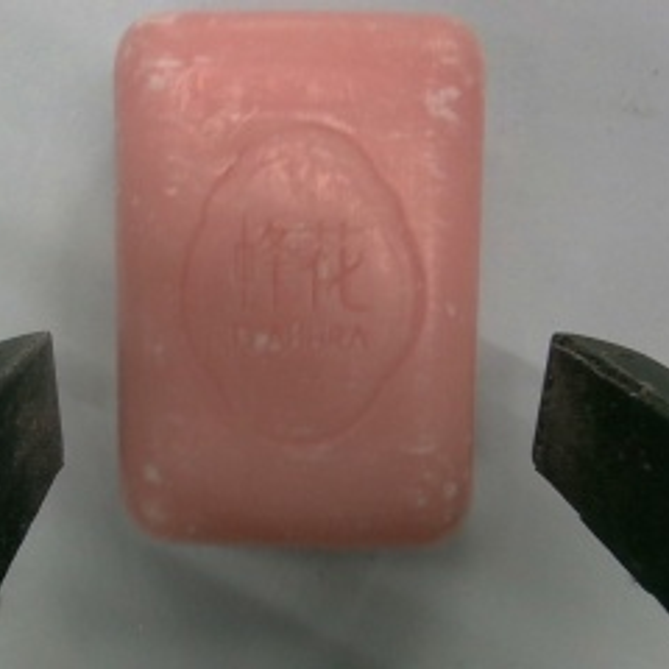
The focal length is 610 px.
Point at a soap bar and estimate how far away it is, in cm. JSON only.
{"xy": [296, 118], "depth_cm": 7.9}
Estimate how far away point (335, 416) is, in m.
0.083
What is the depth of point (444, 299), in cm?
8.2
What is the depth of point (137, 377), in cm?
8.5
